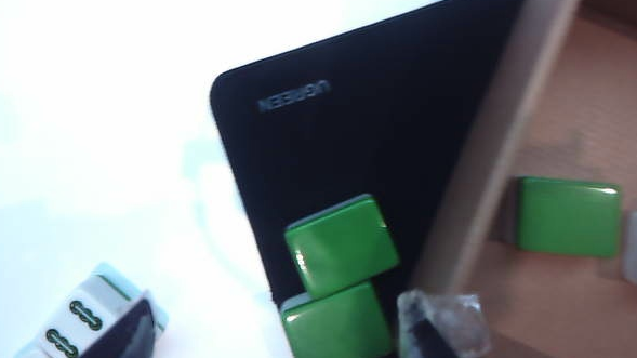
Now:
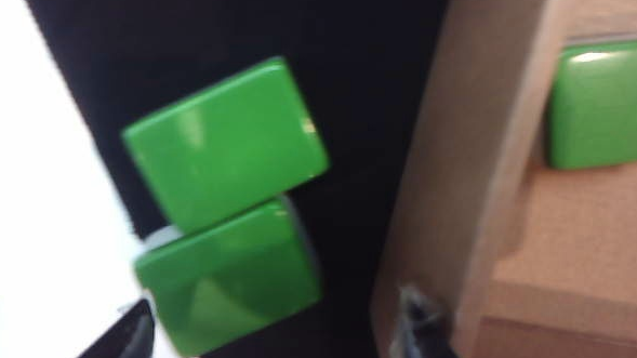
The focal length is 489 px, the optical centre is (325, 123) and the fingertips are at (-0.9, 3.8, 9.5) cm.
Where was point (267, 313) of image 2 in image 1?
[361, 356]
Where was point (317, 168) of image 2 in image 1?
[392, 263]
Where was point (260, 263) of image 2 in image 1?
[358, 321]
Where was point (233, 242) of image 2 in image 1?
[342, 306]
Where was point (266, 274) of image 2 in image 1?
[361, 329]
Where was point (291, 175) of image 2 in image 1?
[377, 266]
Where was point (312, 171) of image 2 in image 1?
[389, 264]
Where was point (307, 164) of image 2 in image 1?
[386, 260]
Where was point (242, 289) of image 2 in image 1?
[347, 338]
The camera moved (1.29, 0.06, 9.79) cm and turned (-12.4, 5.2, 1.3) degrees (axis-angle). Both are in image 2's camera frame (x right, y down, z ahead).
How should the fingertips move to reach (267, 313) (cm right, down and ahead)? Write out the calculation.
Same point in image 1: (361, 356)
Lens distortion: small
With the camera's turn undone = (361, 356) rotated by (12.4, -5.2, -1.3) degrees = (319, 236)
Disparity in y = 236 - 313 = -77 px
Pixels from centre = 236 - 123 = 113 px
Depth = (focal length * move down - pixels from centre * move ahead) / disparity = (489 * 0.06 - 113 * 9.79) / (-77) = (29.34 - 1106.27) / (-77) = -1076.93 / (-77) = 14.0 cm
Right of the camera = (x - centre x) * depth / focal length = (267 - 325) * 14.0 / 489 = -1.7 cm
Down from the camera = (y - centre y) * depth / focal length = (313 - 123) * 14.0 / 489 = 5.4 cm
From the fingertips = (right, down, depth) - fingertips = (-1.7, 5.4, 14.0) - (-0.9, 3.8, 9.5) = (-0.8, 1.6, 4.5) cm
Is that point where the fingertips would close? no
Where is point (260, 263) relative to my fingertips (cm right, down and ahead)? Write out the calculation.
Same point in image 1: (358, 321)
Lens distortion: small
With the camera's turn undone = (358, 321) rotated by (12.4, -5.2, -1.3) degrees = (316, 205)
Disparity in y = 205 - 263 = -58 px
Pixels from centre = 205 - 123 = 82 px
Depth = (focal length * move down - pixels from centre * move ahead) / disparity = (489 * 0.06 - 82 * 9.79) / (-58) = (29.34 - 802.78) / (-58) = -773.44 / (-58) = 13.3 cm
Right of the camera = (x - centre x) * depth / focal length = (260 - 325) * 13.3 / 489 = -1.8 cm
Down from the camera = (y - centre y) * depth / focal length = (263 - 123) * 13.3 / 489 = 3.8 cm
From the fingertips = (right, down, depth) - fingertips = (-1.8, 3.8, 13.3) - (-0.9, 3.8, 9.5) = (-0.9, 0.0, 3.8) cm
Is that point where the fingertips would close? no
